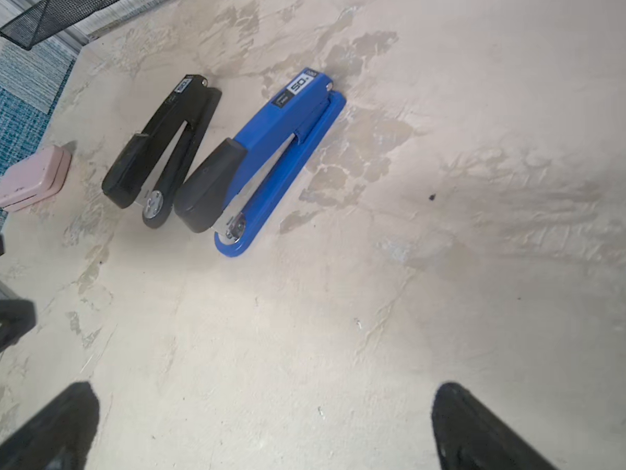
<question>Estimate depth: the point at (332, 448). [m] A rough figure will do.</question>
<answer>0.21</answer>
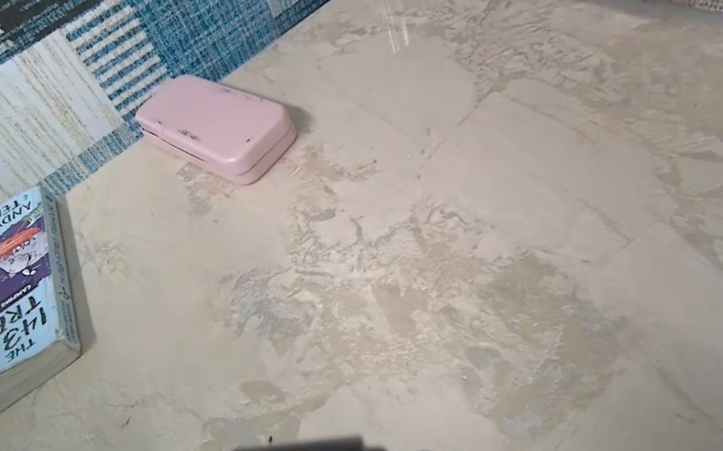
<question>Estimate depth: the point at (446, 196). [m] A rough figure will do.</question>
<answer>0.33</answer>
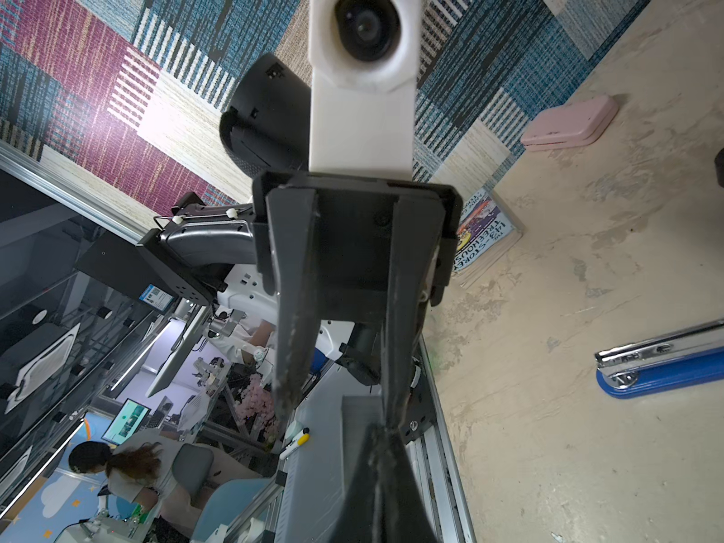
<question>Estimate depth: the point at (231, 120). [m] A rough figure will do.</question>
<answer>0.20</answer>
